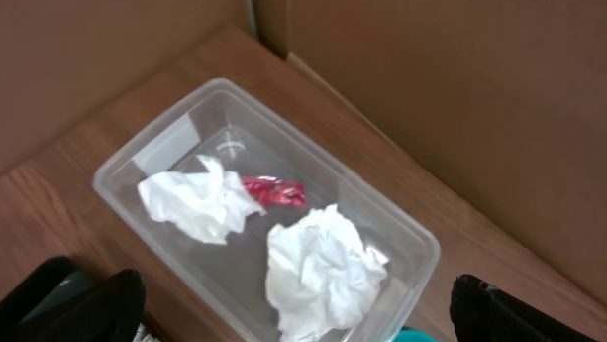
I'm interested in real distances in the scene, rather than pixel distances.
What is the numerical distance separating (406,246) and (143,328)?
0.310 metres

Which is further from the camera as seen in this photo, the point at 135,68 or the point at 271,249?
the point at 135,68

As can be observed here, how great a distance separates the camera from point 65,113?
0.428 meters

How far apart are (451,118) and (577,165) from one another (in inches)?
4.86

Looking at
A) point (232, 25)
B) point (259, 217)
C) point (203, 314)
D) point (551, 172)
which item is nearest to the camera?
point (551, 172)

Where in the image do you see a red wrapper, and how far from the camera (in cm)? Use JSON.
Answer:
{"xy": [275, 190], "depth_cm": 40.5}

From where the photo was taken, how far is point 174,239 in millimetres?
393

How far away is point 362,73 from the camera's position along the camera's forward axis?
1.438 feet

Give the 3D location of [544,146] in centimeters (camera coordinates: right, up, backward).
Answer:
(23.0, 2.4, -30.9)

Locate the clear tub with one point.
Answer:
(170, 143)

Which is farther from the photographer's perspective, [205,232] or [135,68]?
[135,68]

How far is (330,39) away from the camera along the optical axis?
0.450 meters

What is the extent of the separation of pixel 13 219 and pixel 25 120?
0.409 feet

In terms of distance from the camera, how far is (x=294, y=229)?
388 mm

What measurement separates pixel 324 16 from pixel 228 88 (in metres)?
0.169

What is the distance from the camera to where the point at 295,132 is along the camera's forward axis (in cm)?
36.2

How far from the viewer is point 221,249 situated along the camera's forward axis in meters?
0.395

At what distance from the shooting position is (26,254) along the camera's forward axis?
37.7 cm

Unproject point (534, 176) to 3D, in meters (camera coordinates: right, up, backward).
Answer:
(0.243, -0.006, -0.339)
